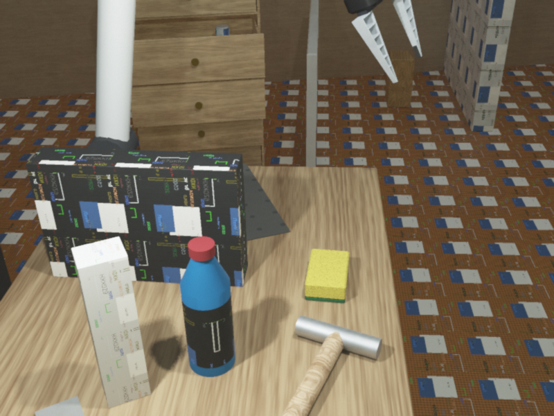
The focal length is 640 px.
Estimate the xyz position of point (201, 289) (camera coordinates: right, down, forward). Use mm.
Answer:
(-85, 92, 725)

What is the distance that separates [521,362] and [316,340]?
1.196 m

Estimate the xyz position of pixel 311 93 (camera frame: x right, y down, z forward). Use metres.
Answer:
(0.119, -0.398, 2.231)

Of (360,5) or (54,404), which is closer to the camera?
(54,404)

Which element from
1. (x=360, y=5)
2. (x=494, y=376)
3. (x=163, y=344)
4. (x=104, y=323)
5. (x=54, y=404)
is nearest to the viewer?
(x=104, y=323)

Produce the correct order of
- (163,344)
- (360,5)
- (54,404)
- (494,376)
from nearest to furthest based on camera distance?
(54,404) → (163,344) → (360,5) → (494,376)

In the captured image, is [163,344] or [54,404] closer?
[54,404]

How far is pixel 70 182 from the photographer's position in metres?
0.877

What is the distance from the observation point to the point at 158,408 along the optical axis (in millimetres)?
751

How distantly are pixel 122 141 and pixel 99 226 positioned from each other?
22.9 centimetres

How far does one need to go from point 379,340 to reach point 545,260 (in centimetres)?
162.3

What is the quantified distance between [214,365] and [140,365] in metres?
0.092

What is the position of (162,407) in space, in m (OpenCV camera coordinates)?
(-0.134, 0.233, 0.752)

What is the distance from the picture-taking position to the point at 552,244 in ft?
7.539

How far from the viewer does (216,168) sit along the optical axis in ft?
2.783

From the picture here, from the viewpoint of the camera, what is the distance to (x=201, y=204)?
87.3 centimetres

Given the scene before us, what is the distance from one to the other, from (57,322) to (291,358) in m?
0.328

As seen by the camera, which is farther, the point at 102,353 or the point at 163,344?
the point at 163,344

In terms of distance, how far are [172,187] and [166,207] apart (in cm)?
3.4

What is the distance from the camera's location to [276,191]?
3.860 ft

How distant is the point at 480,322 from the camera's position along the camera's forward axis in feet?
6.418

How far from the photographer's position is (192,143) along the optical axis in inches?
101.16

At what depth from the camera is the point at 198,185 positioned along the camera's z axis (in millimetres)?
858
